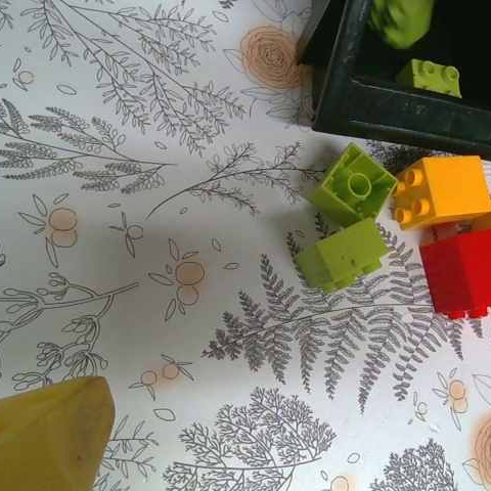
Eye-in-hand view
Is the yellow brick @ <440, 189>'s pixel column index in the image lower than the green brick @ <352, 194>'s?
no

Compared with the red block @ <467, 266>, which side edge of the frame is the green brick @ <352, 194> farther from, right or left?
right

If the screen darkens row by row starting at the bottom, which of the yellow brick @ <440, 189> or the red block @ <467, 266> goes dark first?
the red block

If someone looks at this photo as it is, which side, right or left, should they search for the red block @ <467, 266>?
right

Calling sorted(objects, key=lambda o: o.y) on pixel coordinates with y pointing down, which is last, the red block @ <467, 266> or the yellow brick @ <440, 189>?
the red block

